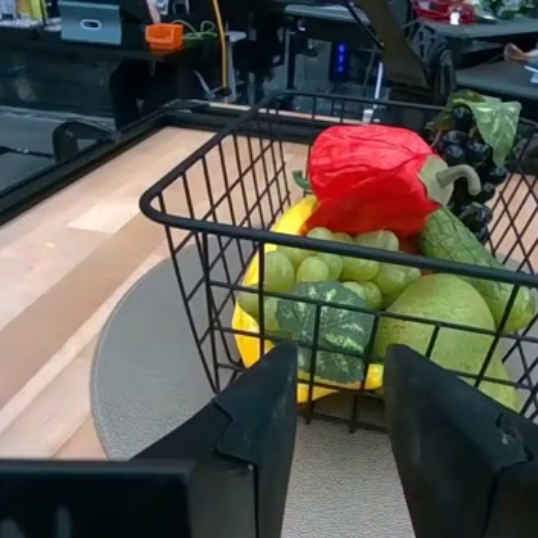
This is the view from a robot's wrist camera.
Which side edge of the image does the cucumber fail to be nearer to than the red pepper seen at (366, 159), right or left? left
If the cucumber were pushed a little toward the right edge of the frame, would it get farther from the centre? yes
